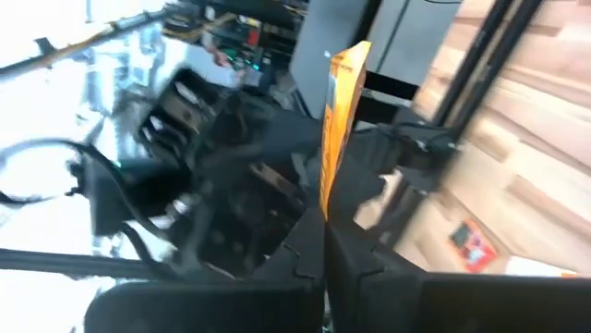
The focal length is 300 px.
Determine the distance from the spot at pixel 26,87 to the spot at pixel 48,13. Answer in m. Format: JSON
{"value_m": 1.016}
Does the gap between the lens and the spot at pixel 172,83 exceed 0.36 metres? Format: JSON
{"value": false}
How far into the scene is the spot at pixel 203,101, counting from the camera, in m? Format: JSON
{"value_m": 0.197}
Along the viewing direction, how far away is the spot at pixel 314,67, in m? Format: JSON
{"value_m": 1.030}
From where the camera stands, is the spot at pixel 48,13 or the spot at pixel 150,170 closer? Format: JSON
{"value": "spot at pixel 150,170"}
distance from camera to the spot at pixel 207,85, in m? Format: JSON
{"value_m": 0.203}
